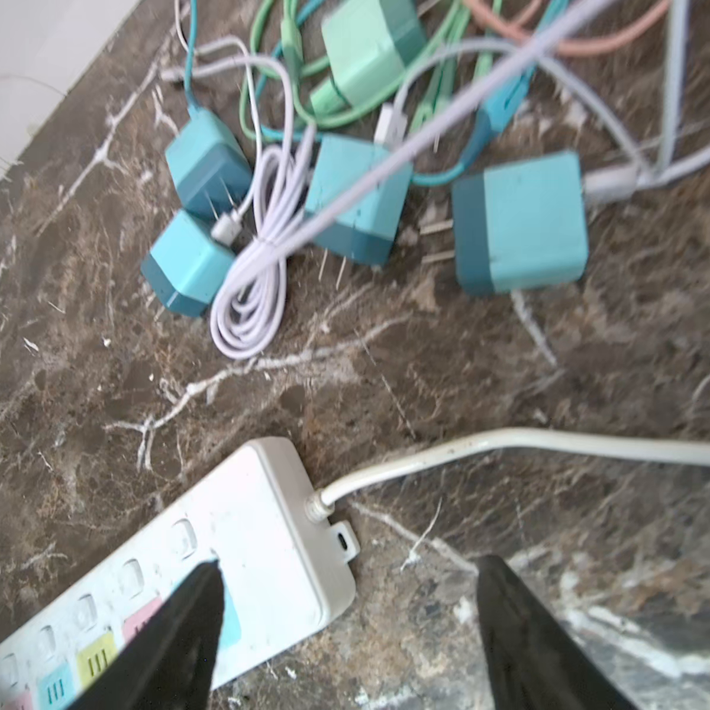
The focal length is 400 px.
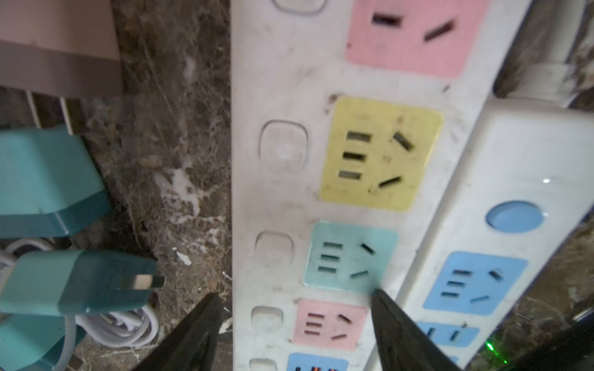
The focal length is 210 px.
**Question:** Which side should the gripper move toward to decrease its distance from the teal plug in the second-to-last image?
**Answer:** left

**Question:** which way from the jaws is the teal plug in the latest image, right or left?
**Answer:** left

